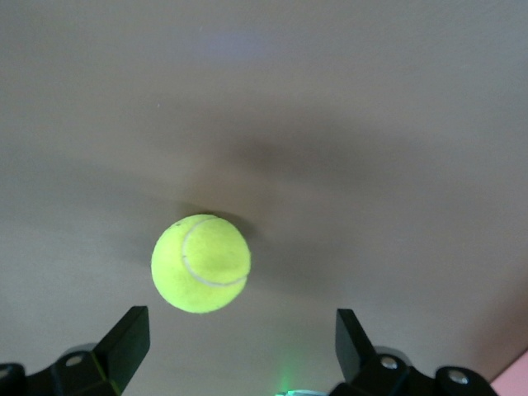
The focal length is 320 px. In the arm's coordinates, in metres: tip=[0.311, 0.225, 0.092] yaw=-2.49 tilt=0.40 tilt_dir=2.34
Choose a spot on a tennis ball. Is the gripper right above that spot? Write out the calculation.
Tennis ball: at (200, 255)
Spot straight below the gripper: (244, 261)
Error right in the image ≈ -0.025 m
Error up in the image ≈ 0.014 m
Image right, in the arm's axes = (cos(yaw), sin(yaw)) = (cos(-2.49), sin(-2.49)) = (-0.795, -0.606)
Image up, in the arm's axes = (-sin(yaw), cos(yaw)) = (0.606, -0.795)
Move = error right × image right + error up × image up = -0.025 × (-0.795, -0.606) + 0.014 × (0.606, -0.795) = (0.028, 0.004) m
Goal = tip + move = (0.311, 0.225) + (0.028, 0.004) = (0.339, 0.229) m
Length of the move = √(0.028² + 0.004²) = 0.028 m
Lined up (within 0.02 m)? 0.028 ≥ 0.02, so no
